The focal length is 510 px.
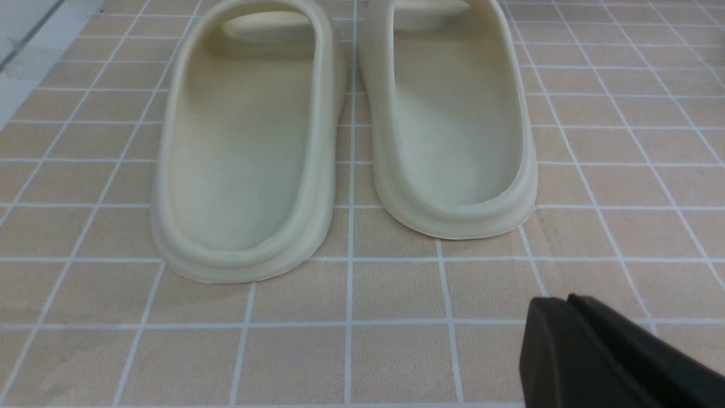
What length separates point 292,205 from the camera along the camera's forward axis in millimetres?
261

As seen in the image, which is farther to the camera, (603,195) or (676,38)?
(676,38)

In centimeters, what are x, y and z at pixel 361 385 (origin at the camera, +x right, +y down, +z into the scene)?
(-0.2, 7.6, 22.2)

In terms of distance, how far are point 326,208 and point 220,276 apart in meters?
0.07

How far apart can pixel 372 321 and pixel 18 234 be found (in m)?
0.20

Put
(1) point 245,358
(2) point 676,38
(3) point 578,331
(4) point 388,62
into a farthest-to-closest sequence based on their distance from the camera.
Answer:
(2) point 676,38 → (4) point 388,62 → (1) point 245,358 → (3) point 578,331

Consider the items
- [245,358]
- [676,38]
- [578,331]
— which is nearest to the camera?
[578,331]

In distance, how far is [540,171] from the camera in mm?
324

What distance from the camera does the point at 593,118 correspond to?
0.36 m

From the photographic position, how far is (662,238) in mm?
284

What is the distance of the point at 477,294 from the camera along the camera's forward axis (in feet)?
0.84

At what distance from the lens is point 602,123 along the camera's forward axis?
1.183 feet

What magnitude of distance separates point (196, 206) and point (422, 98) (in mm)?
166

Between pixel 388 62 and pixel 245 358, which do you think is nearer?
pixel 245 358

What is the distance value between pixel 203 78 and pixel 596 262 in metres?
0.26

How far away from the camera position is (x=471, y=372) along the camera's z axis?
0.742 ft

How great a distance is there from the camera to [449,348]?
23.4cm

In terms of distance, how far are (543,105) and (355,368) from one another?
0.817ft

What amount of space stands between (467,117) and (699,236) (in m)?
0.15

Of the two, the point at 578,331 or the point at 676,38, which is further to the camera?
the point at 676,38

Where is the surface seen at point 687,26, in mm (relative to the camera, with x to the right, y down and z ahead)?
(293, -168, 467)

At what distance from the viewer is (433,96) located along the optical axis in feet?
1.14

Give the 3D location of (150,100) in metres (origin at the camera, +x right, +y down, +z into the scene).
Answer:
(-0.159, -0.082, 0.381)
